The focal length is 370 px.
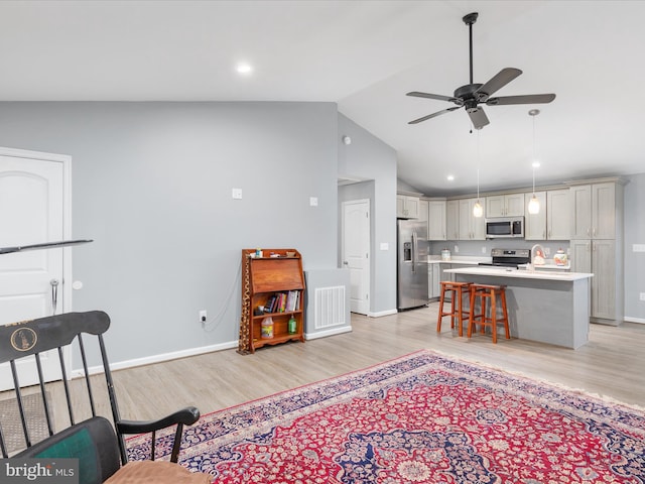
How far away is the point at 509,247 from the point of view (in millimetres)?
7355

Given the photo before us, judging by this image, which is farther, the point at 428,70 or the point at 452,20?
the point at 428,70

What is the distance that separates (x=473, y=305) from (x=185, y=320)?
3.58 meters

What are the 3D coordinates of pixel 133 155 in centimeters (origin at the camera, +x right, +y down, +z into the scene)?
(-191, -87, 375)

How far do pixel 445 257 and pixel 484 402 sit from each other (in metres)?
5.46

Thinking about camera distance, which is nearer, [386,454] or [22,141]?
[386,454]

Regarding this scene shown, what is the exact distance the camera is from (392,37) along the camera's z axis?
3.32 m

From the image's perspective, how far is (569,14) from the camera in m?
3.21

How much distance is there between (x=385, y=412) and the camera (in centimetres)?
273

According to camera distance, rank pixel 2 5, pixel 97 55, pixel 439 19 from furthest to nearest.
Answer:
pixel 439 19, pixel 97 55, pixel 2 5

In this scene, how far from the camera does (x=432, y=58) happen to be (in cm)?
406

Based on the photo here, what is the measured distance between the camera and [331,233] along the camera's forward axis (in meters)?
5.21

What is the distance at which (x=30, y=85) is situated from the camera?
2883 mm

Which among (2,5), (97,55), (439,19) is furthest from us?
(439,19)

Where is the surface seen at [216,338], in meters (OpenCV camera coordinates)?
(-1.23, 1.11, 4.28)

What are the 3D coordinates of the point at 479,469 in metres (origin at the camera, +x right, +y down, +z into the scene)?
(0.87, 1.27, 2.07)

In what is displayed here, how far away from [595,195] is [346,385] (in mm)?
5148

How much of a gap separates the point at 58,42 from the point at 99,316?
1.88 meters

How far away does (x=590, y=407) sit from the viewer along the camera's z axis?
2.79m

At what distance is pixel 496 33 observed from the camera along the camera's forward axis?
357cm

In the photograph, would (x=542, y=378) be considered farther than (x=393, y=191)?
No

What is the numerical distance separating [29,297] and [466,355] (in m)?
4.33

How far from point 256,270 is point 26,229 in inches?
85.3
